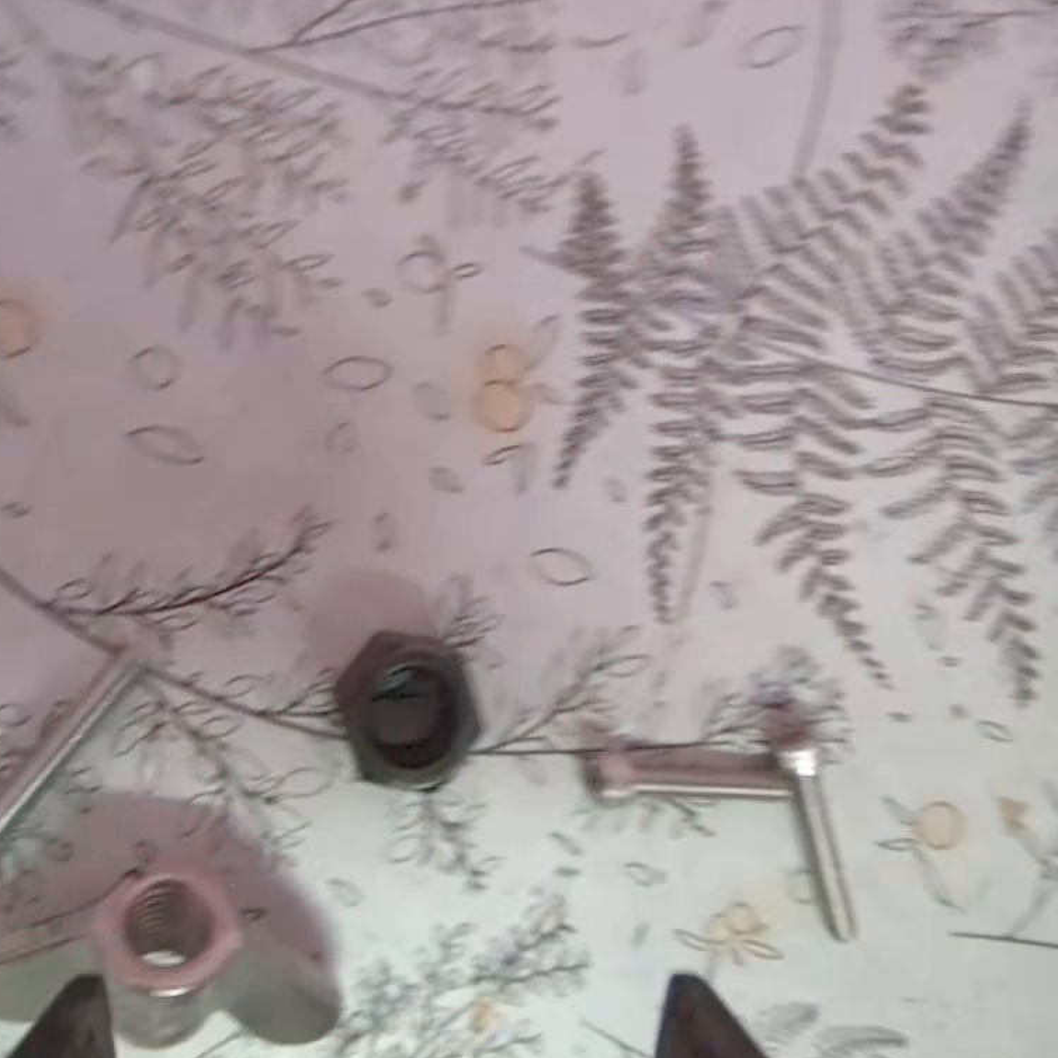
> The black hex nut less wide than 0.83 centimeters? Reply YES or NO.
NO
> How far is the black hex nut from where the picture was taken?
14.9 centimeters
